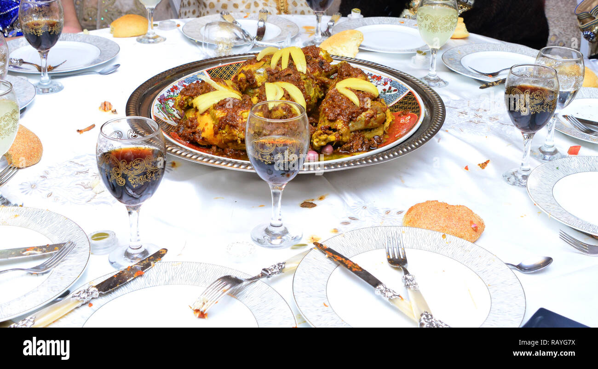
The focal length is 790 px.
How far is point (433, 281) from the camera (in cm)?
90.7
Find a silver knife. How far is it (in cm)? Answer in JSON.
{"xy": [89, 293], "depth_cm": 85.9}
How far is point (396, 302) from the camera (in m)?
0.871
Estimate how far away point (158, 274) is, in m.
0.891
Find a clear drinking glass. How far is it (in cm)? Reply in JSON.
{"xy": [131, 175], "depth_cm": 90.0}
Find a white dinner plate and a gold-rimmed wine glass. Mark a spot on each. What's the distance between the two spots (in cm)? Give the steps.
White dinner plate: at (175, 301), depth ≈ 86.1 cm
Gold-rimmed wine glass: at (276, 160), depth ≈ 93.8 cm
Offset in the image plane ≈ 19.0 cm
Depth offset = 93.8 - 86.1 = 7.7 cm
Total distance = sqrt(offset in the image plane^2 + depth offset^2) = sqrt(19.0^2 + 7.7^2) = 20.5 cm
